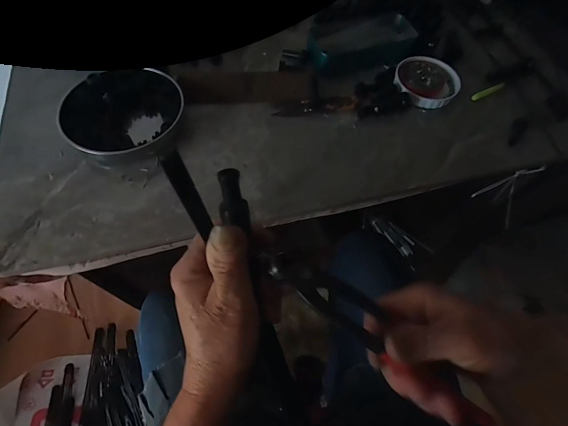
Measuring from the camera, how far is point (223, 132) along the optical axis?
0.406 meters

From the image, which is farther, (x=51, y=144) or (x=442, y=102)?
(x=442, y=102)

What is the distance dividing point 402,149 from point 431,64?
171 mm

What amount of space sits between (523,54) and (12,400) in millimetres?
1443

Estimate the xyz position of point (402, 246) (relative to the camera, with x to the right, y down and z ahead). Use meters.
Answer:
(0.422, 0.119, 1.141)

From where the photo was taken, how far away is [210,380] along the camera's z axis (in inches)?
8.04

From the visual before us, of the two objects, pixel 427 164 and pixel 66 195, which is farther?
pixel 427 164

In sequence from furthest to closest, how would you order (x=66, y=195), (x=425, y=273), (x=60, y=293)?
(x=425, y=273)
(x=60, y=293)
(x=66, y=195)

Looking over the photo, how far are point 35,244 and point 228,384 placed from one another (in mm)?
258

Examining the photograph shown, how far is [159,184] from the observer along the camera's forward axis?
365mm

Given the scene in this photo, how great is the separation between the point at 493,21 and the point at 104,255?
2.325 ft

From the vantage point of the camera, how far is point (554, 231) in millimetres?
792

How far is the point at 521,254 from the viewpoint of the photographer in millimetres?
879

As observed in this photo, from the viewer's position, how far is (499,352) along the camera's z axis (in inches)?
8.52

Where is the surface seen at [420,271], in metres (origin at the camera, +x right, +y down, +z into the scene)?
(0.488, 0.208, 1.139)

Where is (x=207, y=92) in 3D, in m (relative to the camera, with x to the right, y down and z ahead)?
(-0.101, -0.158, 0.421)

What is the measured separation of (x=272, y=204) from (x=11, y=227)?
0.894 ft

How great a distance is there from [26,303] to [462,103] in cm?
61.6

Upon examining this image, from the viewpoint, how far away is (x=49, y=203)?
35.0 centimetres

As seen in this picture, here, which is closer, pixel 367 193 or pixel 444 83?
pixel 367 193

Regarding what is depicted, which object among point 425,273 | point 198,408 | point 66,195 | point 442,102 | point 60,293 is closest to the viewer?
point 198,408

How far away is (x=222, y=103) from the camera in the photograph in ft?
1.397

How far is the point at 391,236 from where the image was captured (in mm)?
1183
